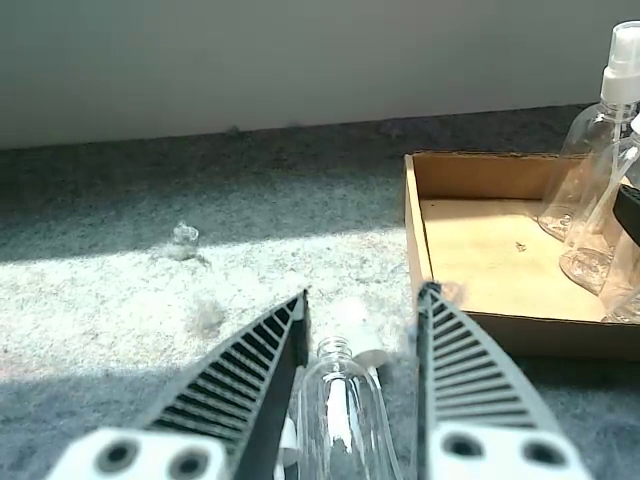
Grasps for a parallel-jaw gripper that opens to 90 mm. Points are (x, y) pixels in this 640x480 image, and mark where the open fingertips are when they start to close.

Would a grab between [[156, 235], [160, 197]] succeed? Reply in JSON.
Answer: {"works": false, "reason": "misses"}

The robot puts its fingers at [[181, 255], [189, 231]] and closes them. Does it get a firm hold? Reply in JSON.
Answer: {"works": true}

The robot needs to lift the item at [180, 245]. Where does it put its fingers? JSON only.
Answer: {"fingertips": [[184, 266], [190, 221]]}

